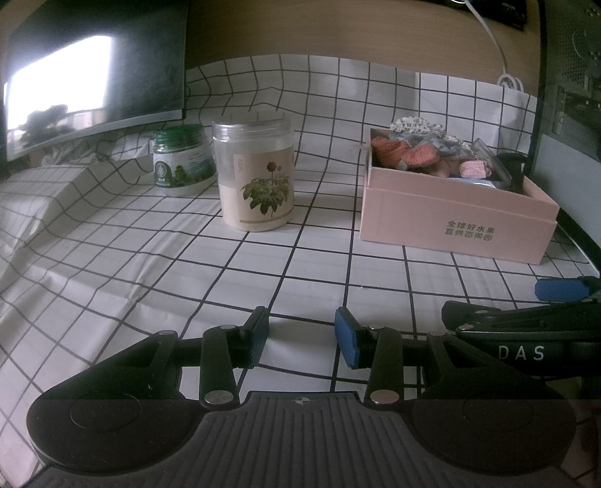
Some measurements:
How wide is the flower label, for grasping purposes? Use m. Round it. Format: JSON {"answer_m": 0.05}
closer one? the monitor / the flower label
Format: JSON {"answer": "flower label"}
